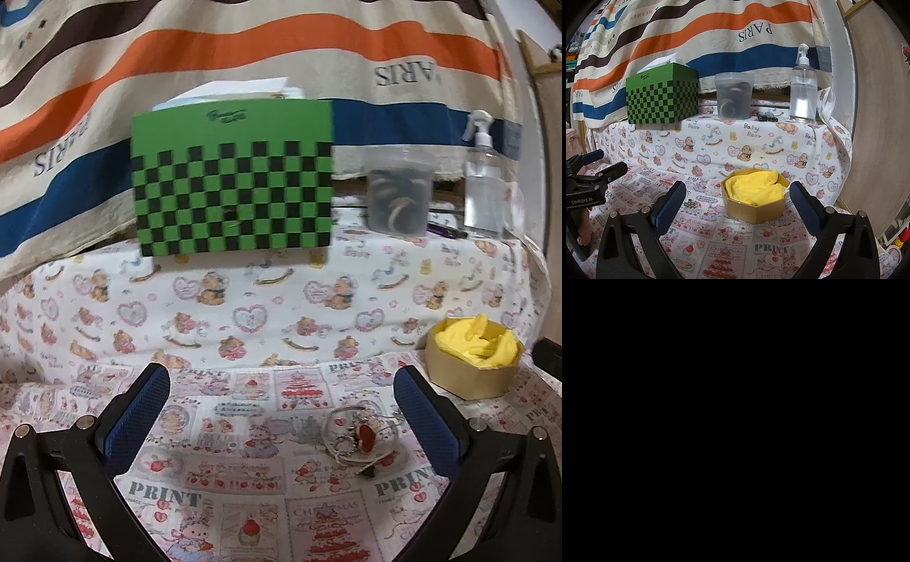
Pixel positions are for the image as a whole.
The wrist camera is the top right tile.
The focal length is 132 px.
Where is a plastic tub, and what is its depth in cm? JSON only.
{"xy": [733, 95], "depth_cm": 26.9}
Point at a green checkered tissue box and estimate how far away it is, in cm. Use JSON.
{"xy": [662, 96], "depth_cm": 23.7}
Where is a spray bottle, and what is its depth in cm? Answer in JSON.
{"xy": [803, 86], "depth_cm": 27.1}
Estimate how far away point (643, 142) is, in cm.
31.6
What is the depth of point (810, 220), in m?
0.066
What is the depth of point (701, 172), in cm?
31.9
